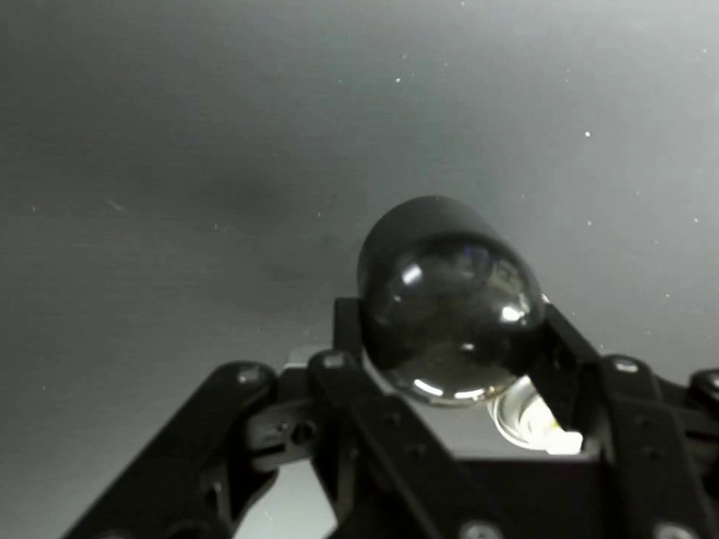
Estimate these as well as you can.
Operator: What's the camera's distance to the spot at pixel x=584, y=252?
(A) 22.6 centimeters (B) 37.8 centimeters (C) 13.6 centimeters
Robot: B
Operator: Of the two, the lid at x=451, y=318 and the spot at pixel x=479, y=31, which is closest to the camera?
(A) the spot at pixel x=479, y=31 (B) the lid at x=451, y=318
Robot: B
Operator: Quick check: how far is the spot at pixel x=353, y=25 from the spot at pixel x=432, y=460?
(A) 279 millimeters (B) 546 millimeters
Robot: A
